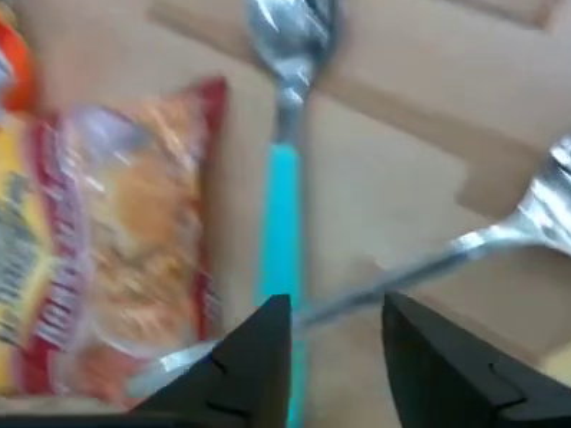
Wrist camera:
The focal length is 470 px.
If I slice the image with a vertical cut through the gripper, which piece, left or right, would not contain the noodle packet at pixel (91, 243)?
right
To bring the noodle packet at pixel (91, 243) toward the teal-handled spoon at pixel (280, 200), should the gripper drag it rightward in the image?
yes
